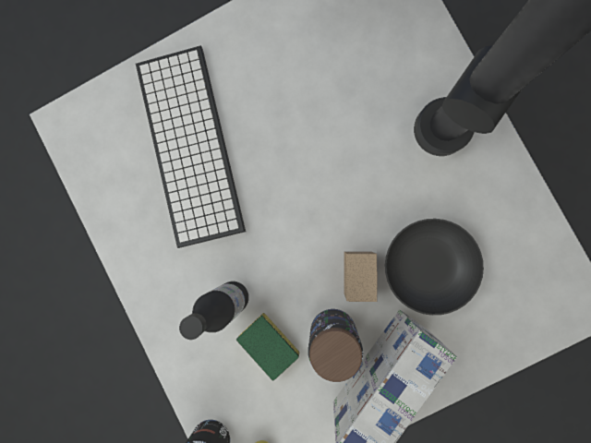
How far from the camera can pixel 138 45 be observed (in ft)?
4.589

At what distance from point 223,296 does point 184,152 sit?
29.1cm

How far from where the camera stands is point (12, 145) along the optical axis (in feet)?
4.665

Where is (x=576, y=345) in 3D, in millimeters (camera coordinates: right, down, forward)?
(916, 405, 1267)

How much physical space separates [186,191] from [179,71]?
0.224 m

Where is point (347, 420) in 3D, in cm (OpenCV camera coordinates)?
(7.8, 29.6, 57.8)

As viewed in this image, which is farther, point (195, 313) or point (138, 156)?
point (138, 156)

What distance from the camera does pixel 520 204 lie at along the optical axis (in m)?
0.689

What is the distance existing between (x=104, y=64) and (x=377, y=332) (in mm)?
1338

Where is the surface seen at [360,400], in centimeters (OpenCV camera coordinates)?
(9.8, 26.8, 58.3)

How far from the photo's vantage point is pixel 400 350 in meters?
0.568

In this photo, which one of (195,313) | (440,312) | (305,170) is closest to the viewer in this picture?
(195,313)

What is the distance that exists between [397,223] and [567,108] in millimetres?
1002

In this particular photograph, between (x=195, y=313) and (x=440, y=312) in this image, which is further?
(x=440, y=312)

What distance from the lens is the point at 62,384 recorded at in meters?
1.384

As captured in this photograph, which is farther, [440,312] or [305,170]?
[305,170]

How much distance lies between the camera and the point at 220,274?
723 mm

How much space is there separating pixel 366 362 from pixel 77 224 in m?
1.182

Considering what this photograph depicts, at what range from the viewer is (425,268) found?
2.274ft

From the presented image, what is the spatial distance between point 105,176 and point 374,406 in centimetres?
61.9

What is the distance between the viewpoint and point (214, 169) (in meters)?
0.715

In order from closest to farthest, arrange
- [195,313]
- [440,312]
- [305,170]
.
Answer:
[195,313], [440,312], [305,170]

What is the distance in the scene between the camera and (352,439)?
55.0 centimetres
